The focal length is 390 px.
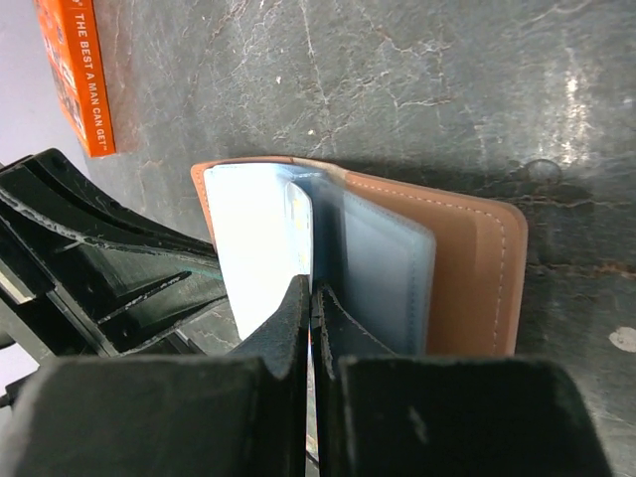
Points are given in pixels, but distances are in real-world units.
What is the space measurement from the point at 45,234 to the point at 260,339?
13.7cm

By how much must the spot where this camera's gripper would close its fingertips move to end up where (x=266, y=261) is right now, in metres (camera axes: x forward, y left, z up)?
(0.025, 0.020, 0.008)

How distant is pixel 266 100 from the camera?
16.2cm

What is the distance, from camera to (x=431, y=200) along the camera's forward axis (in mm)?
103

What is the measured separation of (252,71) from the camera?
0.16m

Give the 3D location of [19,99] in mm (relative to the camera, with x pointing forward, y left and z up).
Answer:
(540, 416, 196)

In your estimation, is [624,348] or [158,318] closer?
[624,348]

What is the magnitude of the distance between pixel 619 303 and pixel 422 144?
60 mm

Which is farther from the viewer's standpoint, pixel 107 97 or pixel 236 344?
pixel 107 97

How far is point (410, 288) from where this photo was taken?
0.360ft

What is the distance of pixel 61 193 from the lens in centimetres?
18.0

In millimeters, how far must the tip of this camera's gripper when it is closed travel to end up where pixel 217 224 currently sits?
62

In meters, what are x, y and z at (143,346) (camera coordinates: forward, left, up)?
(0.197, 0.088, -0.054)

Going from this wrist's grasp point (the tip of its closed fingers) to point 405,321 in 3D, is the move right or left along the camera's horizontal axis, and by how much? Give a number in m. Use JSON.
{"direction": "right", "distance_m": 0.028}

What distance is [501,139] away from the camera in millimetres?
93

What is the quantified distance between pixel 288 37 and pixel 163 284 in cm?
13.0

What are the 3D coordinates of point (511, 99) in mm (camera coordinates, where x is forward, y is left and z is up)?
(88, -45, 32)

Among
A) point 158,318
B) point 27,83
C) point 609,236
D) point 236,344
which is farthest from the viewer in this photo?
point 27,83

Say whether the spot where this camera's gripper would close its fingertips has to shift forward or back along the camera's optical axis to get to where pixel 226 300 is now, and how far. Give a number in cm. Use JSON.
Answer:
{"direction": "forward", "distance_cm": 5.7}

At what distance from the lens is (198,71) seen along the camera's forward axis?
0.660ft

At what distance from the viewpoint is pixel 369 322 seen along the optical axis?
0.13m

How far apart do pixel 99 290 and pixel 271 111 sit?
12.1 cm

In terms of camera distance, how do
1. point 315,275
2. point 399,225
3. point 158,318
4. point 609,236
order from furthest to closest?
1. point 158,318
2. point 315,275
3. point 399,225
4. point 609,236

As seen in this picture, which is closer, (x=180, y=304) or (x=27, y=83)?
(x=180, y=304)

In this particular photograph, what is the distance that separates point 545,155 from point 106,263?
0.612ft

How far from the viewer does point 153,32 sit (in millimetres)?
229

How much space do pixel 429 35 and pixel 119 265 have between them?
168 mm
